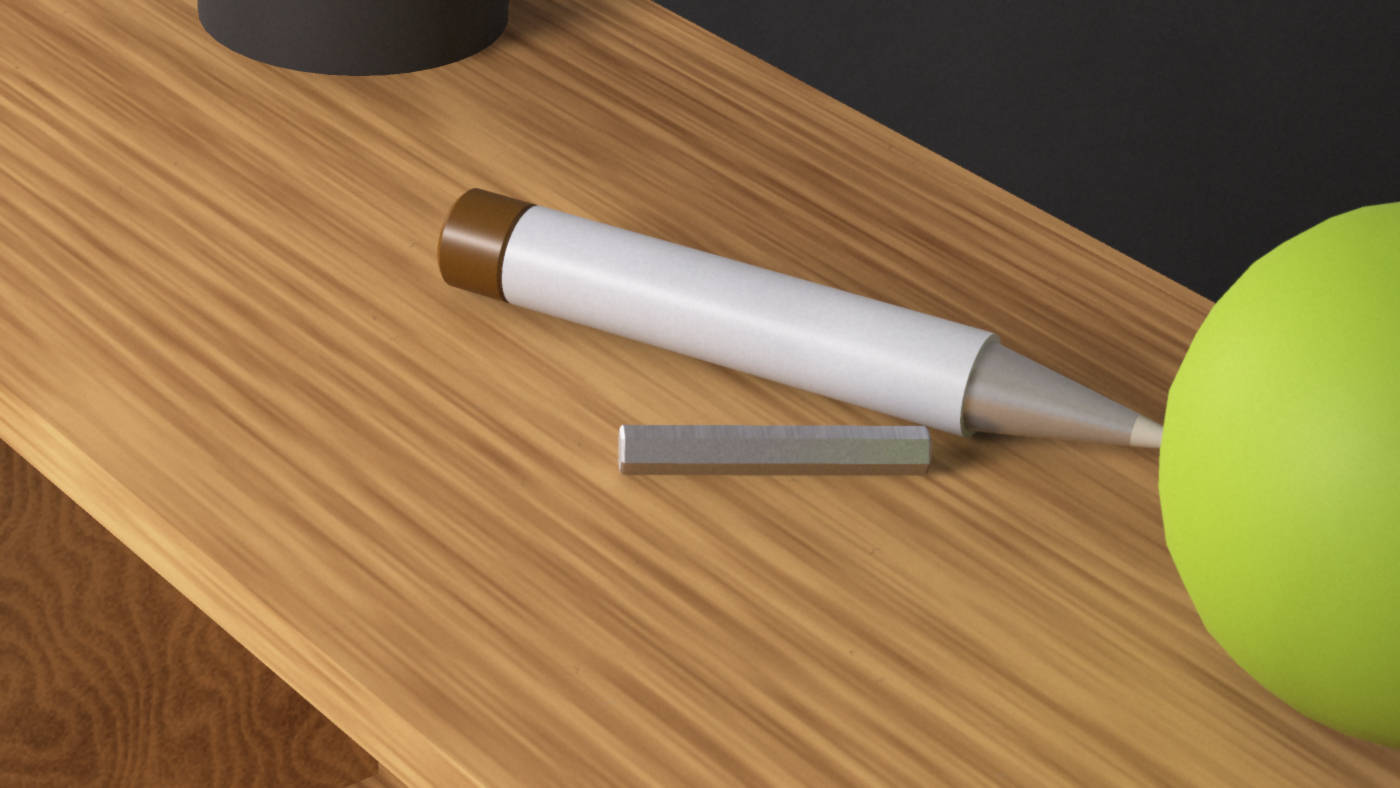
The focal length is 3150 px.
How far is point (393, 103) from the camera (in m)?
0.577
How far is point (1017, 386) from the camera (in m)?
0.475
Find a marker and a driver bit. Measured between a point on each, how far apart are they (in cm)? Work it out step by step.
Marker: pixel (770, 325), depth: about 48.7 cm
Driver bit: pixel (774, 450), depth: about 47.0 cm
Difference across the image: about 1.9 cm
Depth difference = 48.7 - 47.0 = 1.7 cm
Distance = sqrt(difference across the image^2 + depth difference^2) = sqrt(1.9^2 + 1.7^2) = 2.5 cm
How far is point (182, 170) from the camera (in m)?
0.548
